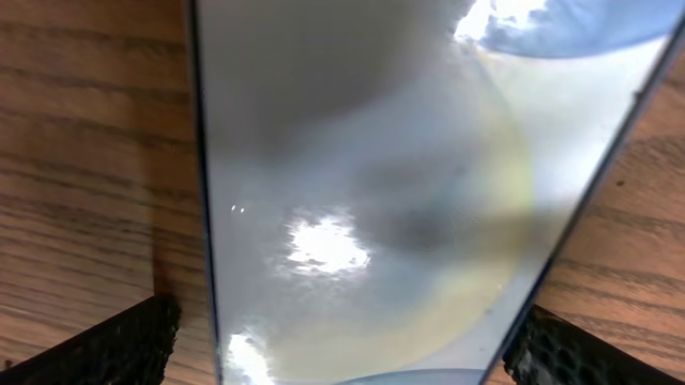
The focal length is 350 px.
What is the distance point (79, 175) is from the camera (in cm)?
7.6

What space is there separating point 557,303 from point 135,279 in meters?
0.113

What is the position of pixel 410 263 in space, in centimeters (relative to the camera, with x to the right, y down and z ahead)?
(1.5, 1.5, 7.6)

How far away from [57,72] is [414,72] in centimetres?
6.7

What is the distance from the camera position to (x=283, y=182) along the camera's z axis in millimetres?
70

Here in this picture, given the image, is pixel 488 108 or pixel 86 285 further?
pixel 86 285

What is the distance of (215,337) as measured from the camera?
94 millimetres

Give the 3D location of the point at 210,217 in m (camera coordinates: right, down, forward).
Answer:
(-0.030, 0.005, 0.077)

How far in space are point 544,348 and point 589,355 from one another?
15 mm

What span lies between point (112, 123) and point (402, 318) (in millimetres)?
77

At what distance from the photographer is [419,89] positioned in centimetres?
6.0

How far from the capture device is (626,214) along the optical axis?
0.079 metres

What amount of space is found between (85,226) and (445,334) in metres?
0.092

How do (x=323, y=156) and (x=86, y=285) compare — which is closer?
(x=323, y=156)

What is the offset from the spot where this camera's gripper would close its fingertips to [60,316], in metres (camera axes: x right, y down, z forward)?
(-0.080, 0.002, 0.004)

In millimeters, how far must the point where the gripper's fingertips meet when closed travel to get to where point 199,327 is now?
42

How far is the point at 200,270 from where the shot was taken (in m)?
0.089

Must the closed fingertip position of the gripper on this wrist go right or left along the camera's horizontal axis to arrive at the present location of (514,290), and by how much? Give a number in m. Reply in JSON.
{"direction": "right", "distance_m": 0.040}

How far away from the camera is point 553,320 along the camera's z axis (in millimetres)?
78

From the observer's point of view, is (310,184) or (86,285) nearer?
(310,184)

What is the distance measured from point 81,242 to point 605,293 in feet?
0.443

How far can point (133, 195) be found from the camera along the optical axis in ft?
0.257

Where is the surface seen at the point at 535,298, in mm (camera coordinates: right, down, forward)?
(51, 28, 92)

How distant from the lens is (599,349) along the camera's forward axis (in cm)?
6.6
